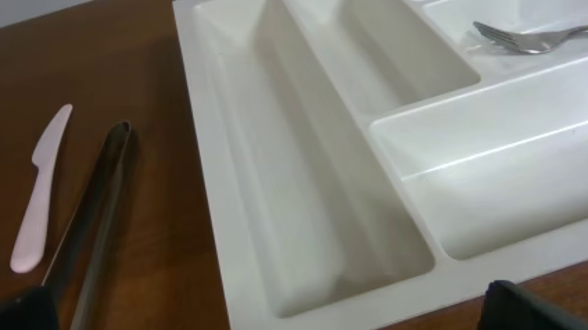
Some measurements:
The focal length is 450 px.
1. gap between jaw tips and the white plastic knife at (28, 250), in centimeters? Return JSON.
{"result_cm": 25.5}
